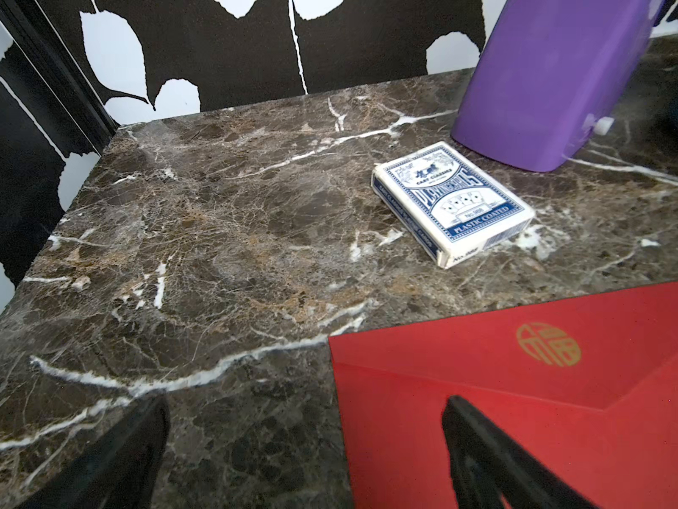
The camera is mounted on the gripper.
Excluding the object nearer the left edge of the view, which one remains, the red envelope or the white card pack?
1) the red envelope
2) the white card pack
Answer:
1
Suppose the white card pack gets nudged to the right in the picture; would it end up more centred?
1) no
2) yes
Answer:
1
Suppose the picture is shown in a mirror. Does the red envelope then appear on the left?
1) yes
2) no
Answer:
1
